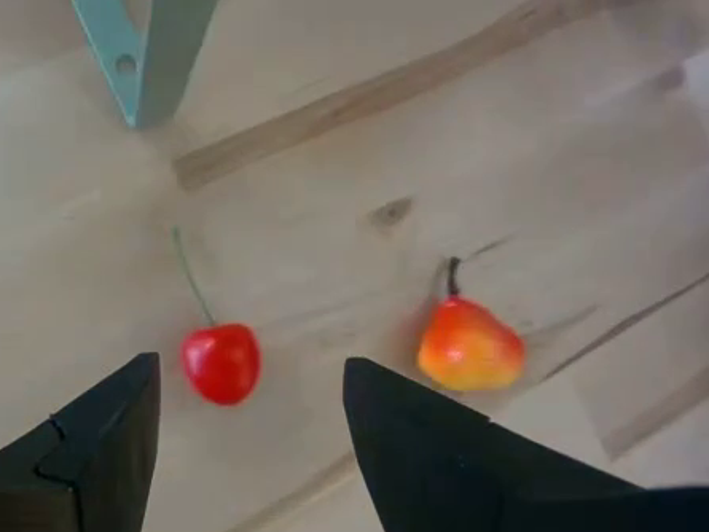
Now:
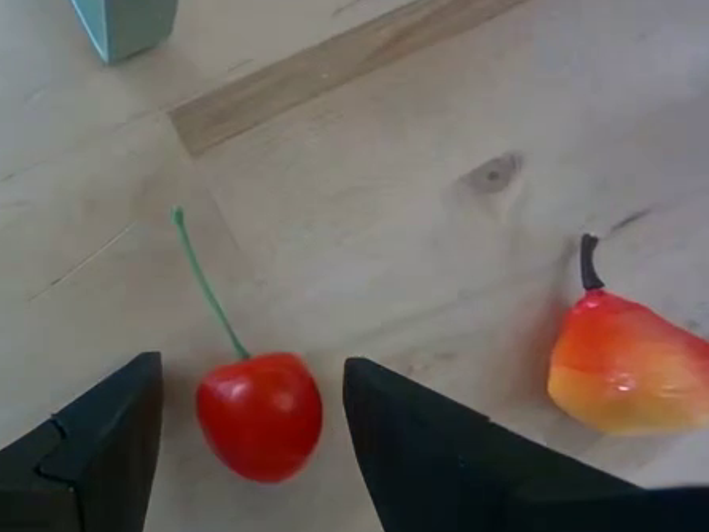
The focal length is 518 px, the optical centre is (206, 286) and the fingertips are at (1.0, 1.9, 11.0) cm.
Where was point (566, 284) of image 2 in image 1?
[437, 289]
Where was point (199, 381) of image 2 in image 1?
[182, 339]
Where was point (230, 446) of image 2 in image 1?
[199, 376]
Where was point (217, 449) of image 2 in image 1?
[191, 379]
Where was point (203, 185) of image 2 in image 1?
[193, 211]
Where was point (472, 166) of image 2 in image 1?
[380, 204]
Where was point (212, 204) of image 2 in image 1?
[199, 224]
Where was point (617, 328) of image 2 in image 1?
[467, 322]
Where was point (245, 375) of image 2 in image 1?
[213, 336]
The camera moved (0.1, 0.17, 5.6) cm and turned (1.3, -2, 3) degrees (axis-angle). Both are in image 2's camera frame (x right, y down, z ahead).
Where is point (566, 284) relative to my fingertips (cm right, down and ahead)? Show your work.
Same point in image 1: (437, 289)
Lens distortion: small
With the camera's turn undone = (437, 289) rotated by (-1.3, 2, -3) degrees = (459, 288)
Parallax in x = 459 - 566 = -107 px
Pixels from centre = 459 - 206 = 253 px
Depth = (focal length * move right - pixels from centre * move ahead) / parallax = (518 * 0.1 - 253 * 5.6) / (-107) = (51.8 - 1416.8) / (-107) = -1365 / (-107) = 12.8 cm
Right of the camera = (x - centre x) * depth / focal length = (566 - 206) * 12.8 / 518 = 8.9 cm
Down from the camera = (y - centre y) * depth / focal length = (284 - 286) * 12.8 / 518 = 0.0 cm
Offset = (right, down, depth) - fingertips = (8.9, 0.0, 12.8) - (1.0, 1.9, 11.0) = (7.9, -1.9, 1.8) cm
Is that point where the fingertips would close? no
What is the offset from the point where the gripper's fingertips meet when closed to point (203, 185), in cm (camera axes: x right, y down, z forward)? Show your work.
Same point in image 1: (193, 211)
Lens distortion: small
With the camera's turn undone = (193, 211) rotated by (-1.3, 2, -3) degrees = (208, 223)
Parallax in y = 223 - 185 = 38 px
Pixels from centre = 223 - 286 = -63 px
Depth = (focal length * move down - pixels from centre * move ahead) / parallax = (518 * 0.17 - (-63) * 5.6) / 38 = (88.06 - (-352.8)) / 38 = 440.86 / 38 = 11.6 cm
Right of the camera = (x - centre x) * depth / focal length = (203 - 206) * 11.6 / 518 = -0.1 cm
Down from the camera = (y - centre y) * depth / focal length = (185 - 286) * 11.6 / 518 = -2.3 cm
Offset = (right, down, depth) - fingertips = (-0.1, -2.3, 11.6) - (1.0, 1.9, 11.0) = (-1.1, -4.2, 0.6) cm
Is that point where the fingertips would close? no
